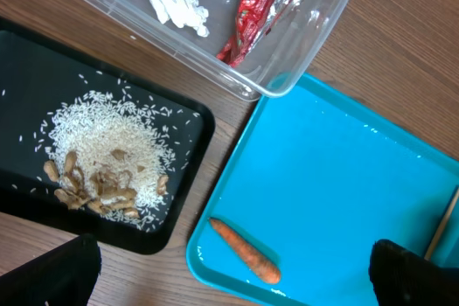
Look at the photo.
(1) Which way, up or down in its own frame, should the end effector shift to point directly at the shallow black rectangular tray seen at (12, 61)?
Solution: up
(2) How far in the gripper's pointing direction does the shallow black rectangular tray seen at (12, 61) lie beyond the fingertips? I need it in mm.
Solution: 250 millimetres
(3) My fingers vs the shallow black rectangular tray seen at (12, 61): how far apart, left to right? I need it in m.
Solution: 0.247 metres to the left
